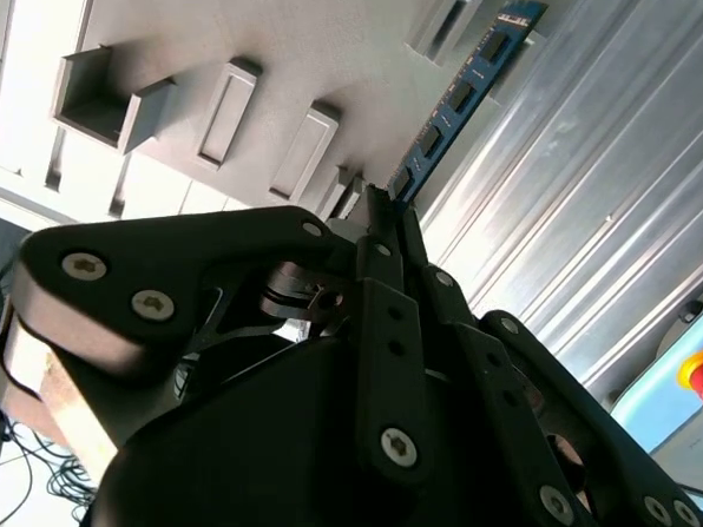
The z-distance from the camera to the point at column 254, row 67 is 24.1cm.
Measured from the camera, the point at column 618, row 455 is 9.2cm away.
Measured from the camera, the farther of the point at column 501, row 25 and the point at column 545, row 28 is the point at column 545, row 28.
Straight-line distance, the point at column 254, row 67 to the point at column 618, row 455: 22.9cm.
